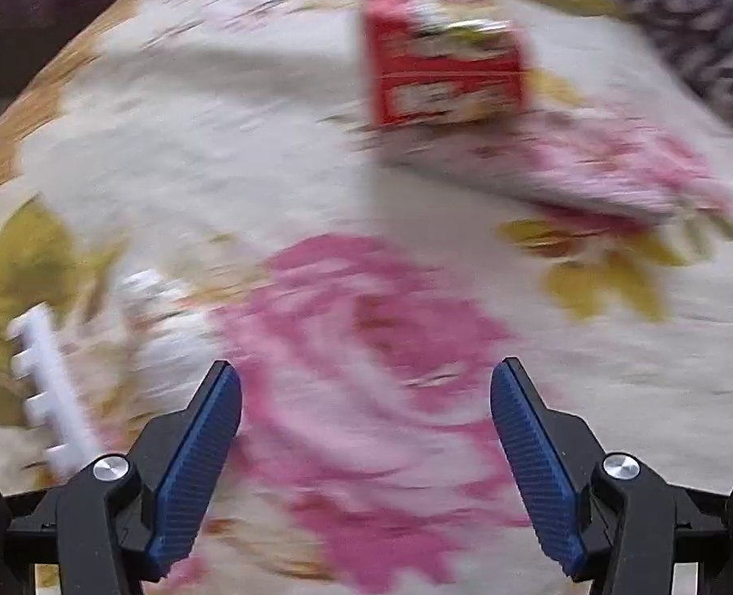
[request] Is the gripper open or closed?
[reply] It is open.
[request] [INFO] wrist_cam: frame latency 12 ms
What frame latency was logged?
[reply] The logged frame latency was 12 ms.
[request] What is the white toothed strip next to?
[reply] It is next to a crumpled white item.
[request] What's the camera's distance to the spot at pixel (529, 176)? I need it in m. Tell me briefly.
[reply] Close to 0.222 m.
[request] Length of the straight line joining the spot at pixel (204, 422) and the spot at (586, 166)? I need it in m. Tell me briefly.
[reply] They're about 0.217 m apart.
[request] What is the distance between the camera and the spot at (586, 166)? I need it in m. Tell me briefly.
[reply] Depth: 0.228 m.
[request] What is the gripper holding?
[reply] The gripper isn't holding anything.
